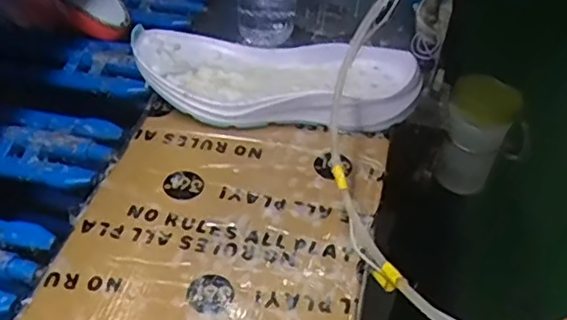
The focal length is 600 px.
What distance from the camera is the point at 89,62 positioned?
701 mm

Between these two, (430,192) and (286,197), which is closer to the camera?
(286,197)

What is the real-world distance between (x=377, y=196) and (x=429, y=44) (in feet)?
0.66

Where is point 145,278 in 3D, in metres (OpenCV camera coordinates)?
(-0.103, 0.089, 0.453)

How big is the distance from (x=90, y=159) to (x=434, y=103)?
0.41 m

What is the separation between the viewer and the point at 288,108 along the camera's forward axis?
56.4 centimetres

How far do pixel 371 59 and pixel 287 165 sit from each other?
0.514 feet

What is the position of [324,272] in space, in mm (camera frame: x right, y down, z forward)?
(32, 86, 463)

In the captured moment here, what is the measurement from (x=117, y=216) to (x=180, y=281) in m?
0.08

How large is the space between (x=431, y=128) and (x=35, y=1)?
19.49 inches

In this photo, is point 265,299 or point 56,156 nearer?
point 265,299

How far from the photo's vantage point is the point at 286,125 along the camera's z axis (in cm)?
58.0

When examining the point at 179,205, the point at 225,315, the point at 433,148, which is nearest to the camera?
the point at 225,315

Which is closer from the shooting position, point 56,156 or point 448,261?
point 56,156

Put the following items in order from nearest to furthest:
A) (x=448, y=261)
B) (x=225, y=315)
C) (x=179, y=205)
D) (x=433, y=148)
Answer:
(x=225, y=315) < (x=179, y=205) < (x=433, y=148) < (x=448, y=261)

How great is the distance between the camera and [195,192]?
51.7 cm

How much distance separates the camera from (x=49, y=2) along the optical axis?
71.6cm

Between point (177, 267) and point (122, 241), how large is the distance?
0.164ft

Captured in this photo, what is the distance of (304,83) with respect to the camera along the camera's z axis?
1.956 feet

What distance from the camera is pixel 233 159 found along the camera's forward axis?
1.806 ft

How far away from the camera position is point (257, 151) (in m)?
0.56

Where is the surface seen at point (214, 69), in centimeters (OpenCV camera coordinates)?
(-6.8, -8.9, 59.6)

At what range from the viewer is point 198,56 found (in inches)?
24.28
